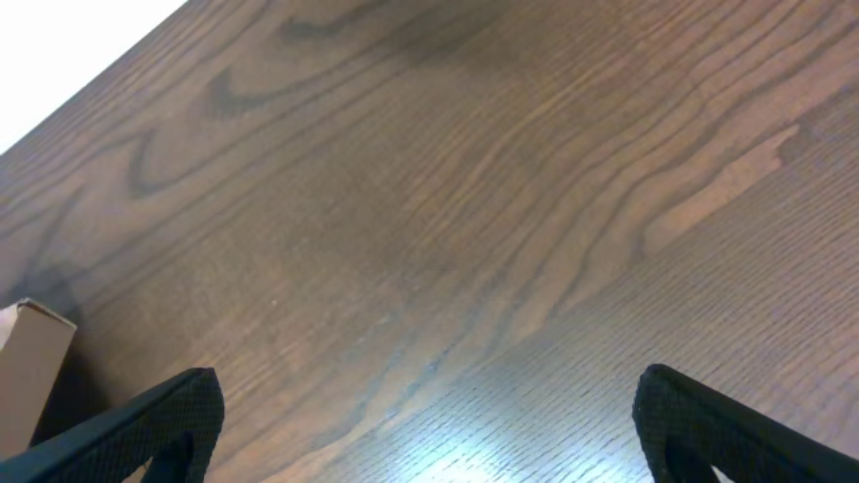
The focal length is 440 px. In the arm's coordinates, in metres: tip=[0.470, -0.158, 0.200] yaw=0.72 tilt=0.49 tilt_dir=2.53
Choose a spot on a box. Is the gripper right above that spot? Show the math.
Box: pixel (36, 333)
Going straight down, the gripper lands at: (464, 304)
Offset right in the image ≈ -0.297 m
Offset up in the image ≈ -0.024 m
Image right, in the arm's axes = (cos(yaw), sin(yaw)) = (cos(0.72), sin(0.72)) = (0.752, 0.659)
Image up, in the arm's axes = (-sin(yaw), cos(yaw)) = (-0.659, 0.752)
Move = offset right × image right + offset up × image up = -0.297 × (0.752, 0.659) + (-0.024) × (-0.659, 0.752) = (-0.208, -0.214) m
New position = tip + move = (0.470, -0.158) + (-0.208, -0.214) = (0.262, -0.372) m
Distance to move = √((-0.208)² + (-0.214)²) = 0.298 m
Lined up (within 0.02 m)? 0.298 ≥ 0.02, so no
